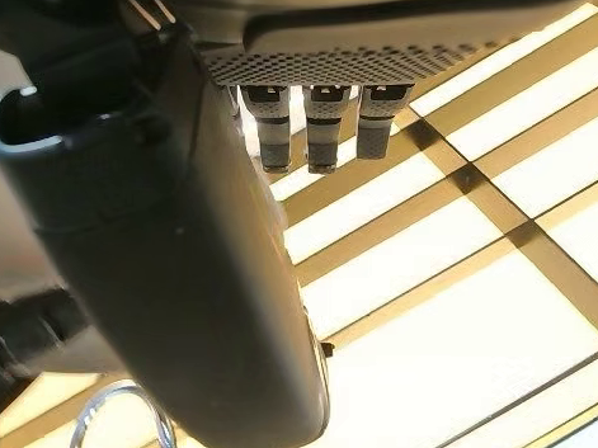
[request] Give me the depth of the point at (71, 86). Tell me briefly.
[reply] Looks like 4.7 cm.
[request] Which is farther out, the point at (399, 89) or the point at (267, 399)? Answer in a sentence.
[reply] The point at (399, 89), it's more distant.
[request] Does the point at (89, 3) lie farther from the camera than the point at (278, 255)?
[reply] No
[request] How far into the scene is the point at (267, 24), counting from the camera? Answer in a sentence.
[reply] Its depth is about 5.5 cm.
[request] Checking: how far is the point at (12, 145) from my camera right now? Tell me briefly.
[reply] About 4.7 cm.
